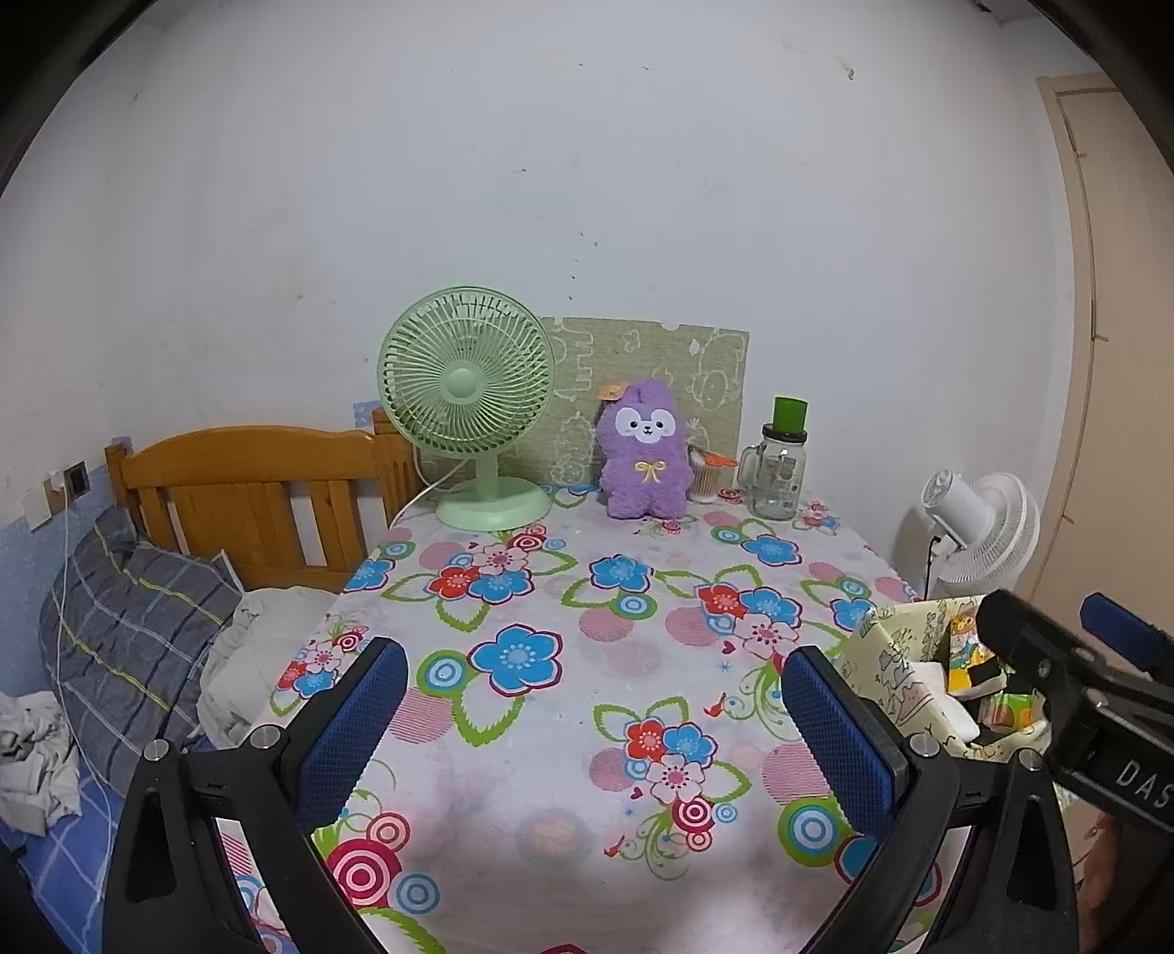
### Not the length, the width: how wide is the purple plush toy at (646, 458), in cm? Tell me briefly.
The purple plush toy at (646, 458) measures 13.5 cm across.

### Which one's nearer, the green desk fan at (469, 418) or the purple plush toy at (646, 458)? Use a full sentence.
Comparing the green desk fan at (469, 418) and the purple plush toy at (646, 458), the smaller distance from the camera belongs to the green desk fan.

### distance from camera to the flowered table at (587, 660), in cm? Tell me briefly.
The flowered table at (587, 660) sits 38.8 cm from the camera.

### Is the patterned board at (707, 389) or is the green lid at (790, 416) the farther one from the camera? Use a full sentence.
Of the patterned board at (707, 389) and the green lid at (790, 416), the more distant from the viewpoint is the patterned board.

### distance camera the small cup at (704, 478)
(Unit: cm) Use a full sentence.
Along the camera's viewing axis, the small cup at (704, 478) is 70.8 cm out.

